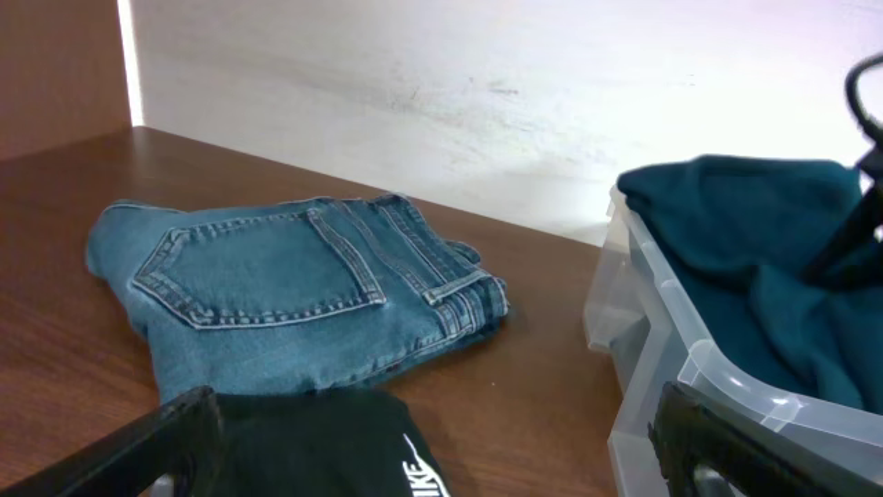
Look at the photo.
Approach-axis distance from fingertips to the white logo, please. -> About 8cm
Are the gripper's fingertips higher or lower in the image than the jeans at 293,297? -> Lower
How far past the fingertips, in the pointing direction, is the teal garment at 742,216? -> About 23cm
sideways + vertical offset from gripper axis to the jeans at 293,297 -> 10cm to the left, then 9cm down
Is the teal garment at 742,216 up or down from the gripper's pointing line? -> Down
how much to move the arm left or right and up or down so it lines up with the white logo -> 1cm to the left, then 13cm down
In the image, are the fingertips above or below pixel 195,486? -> Above
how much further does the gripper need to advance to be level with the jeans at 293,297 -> About 19cm
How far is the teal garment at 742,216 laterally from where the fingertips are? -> 22cm to the right
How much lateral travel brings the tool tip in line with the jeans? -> 10cm to the left
